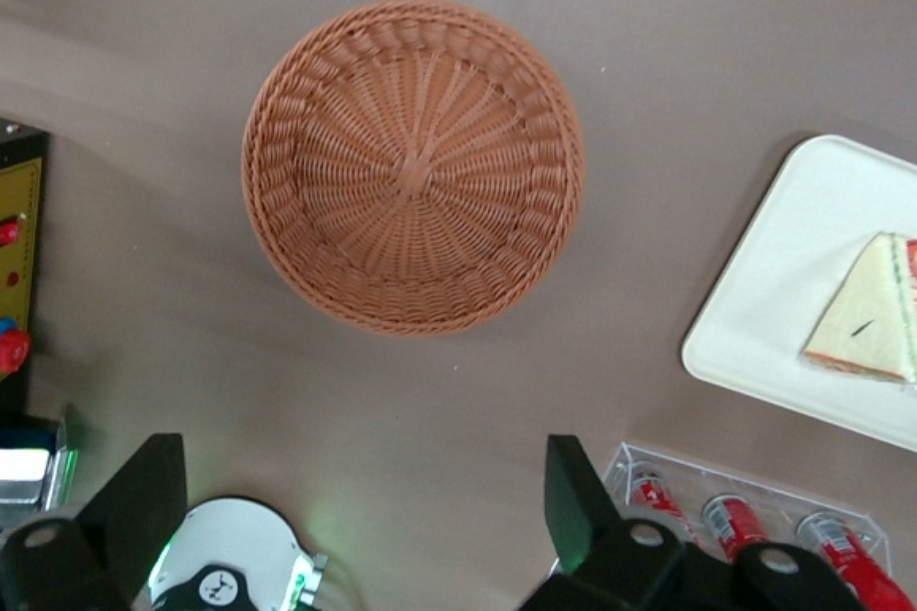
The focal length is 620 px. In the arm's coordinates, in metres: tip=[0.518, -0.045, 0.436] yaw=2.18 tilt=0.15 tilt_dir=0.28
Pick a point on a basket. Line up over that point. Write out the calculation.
Basket: pixel (412, 168)
Spot straight below the gripper: (421, 165)
Error right in the image ≈ -0.008 m
Error up in the image ≈ -0.003 m
Image right, in the arm's axes = (cos(yaw), sin(yaw)) = (cos(2.18), sin(2.18)) = (-0.572, 0.820)
Image up, in the arm's axes = (-sin(yaw), cos(yaw)) = (-0.820, -0.572)
Move = error right · image right + error up · image up = -0.008 · (-0.572, 0.820) + (-0.003) · (-0.820, -0.572) = (0.007, -0.005) m
New position = tip + move = (0.518, -0.045) + (0.007, -0.005) = (0.525, -0.050) m
Distance to move = √(0.007² + (-0.005)²) = 0.009 m
Lined up already (within 0.02 m)? 0.009 < 0.02, so yes
